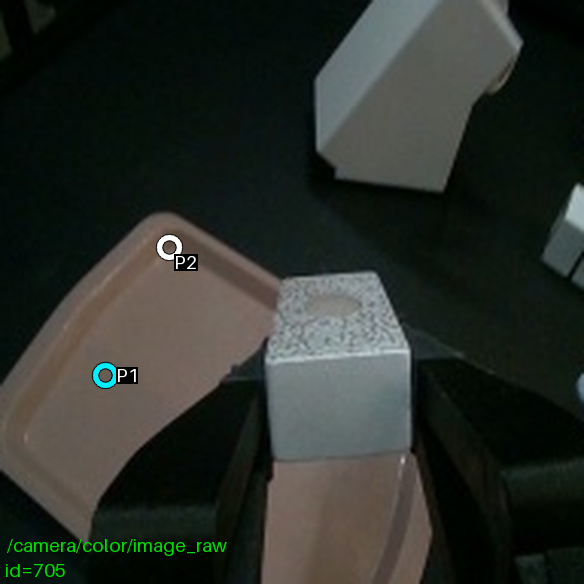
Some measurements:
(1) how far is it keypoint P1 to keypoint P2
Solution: I'd say 7.8 cm.
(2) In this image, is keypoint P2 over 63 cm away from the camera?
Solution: no
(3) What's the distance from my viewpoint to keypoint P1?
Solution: Estimated at 27.7 cm.
